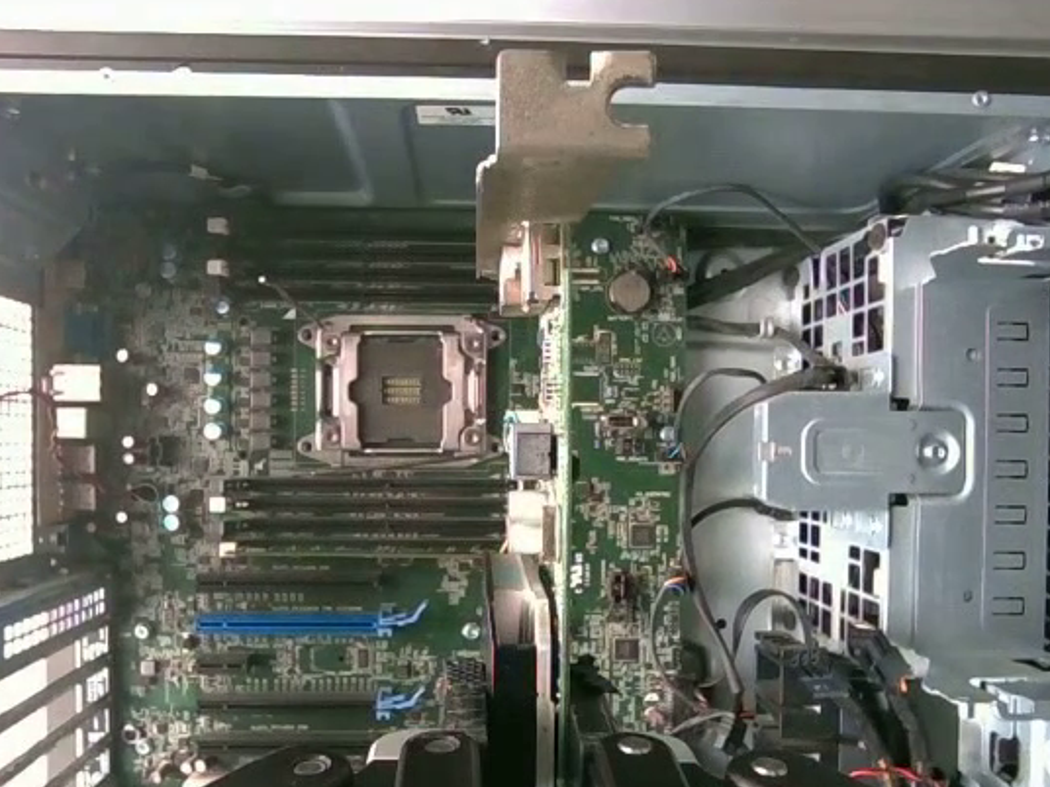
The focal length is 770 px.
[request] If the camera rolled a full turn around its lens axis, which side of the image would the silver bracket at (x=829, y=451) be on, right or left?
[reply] Right.
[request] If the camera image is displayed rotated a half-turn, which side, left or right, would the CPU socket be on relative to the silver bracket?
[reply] Right.
